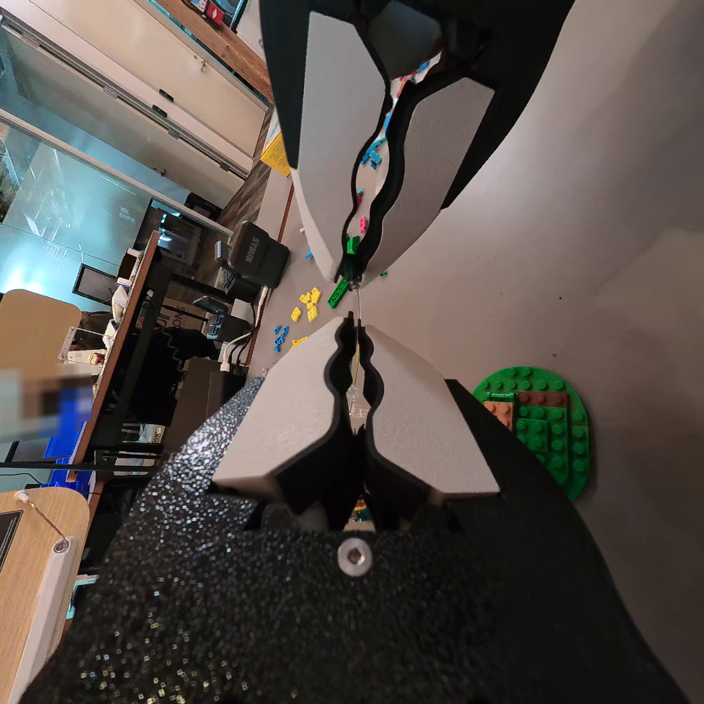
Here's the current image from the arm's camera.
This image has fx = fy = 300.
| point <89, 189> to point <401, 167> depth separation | 3.00 m |
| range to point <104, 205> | 3.18 m |
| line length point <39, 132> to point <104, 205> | 0.70 m |
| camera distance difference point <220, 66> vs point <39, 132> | 1.22 m |
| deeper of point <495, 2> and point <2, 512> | point <2, 512> |
